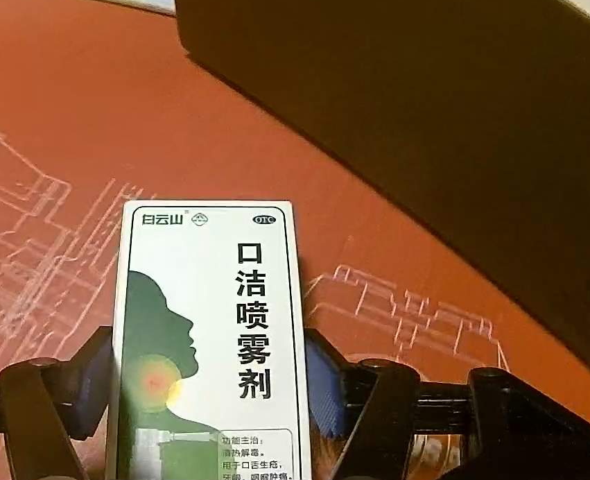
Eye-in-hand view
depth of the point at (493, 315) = 7.7 inches
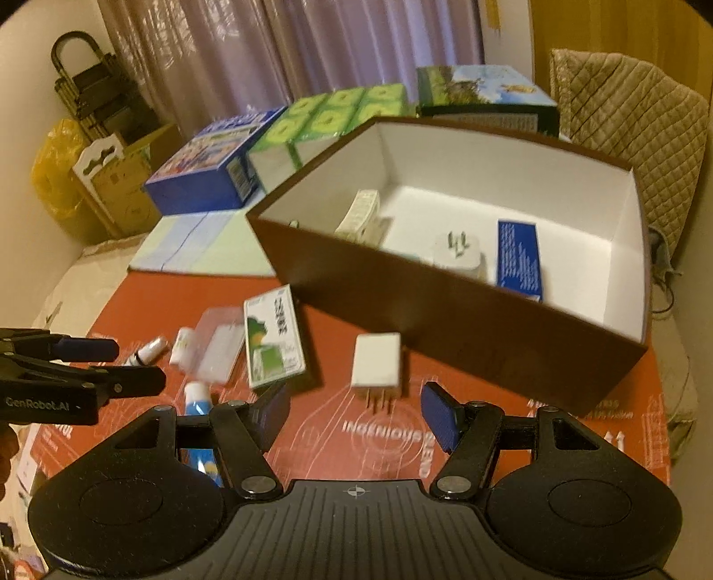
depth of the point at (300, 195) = 13.6 inches
